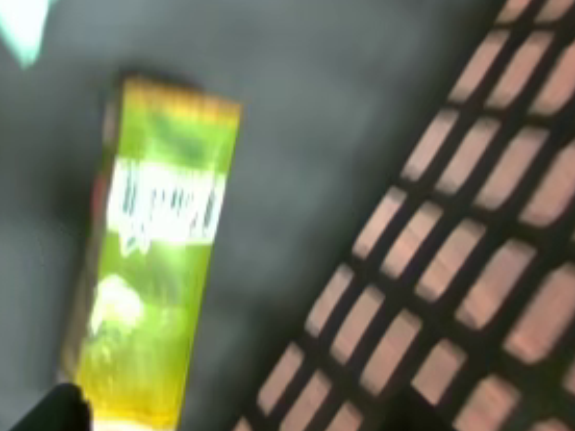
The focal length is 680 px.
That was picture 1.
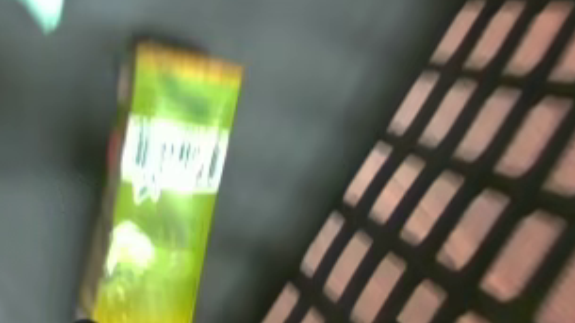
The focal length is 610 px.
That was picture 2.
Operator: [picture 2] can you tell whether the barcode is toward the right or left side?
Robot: left
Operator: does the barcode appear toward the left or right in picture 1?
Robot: left
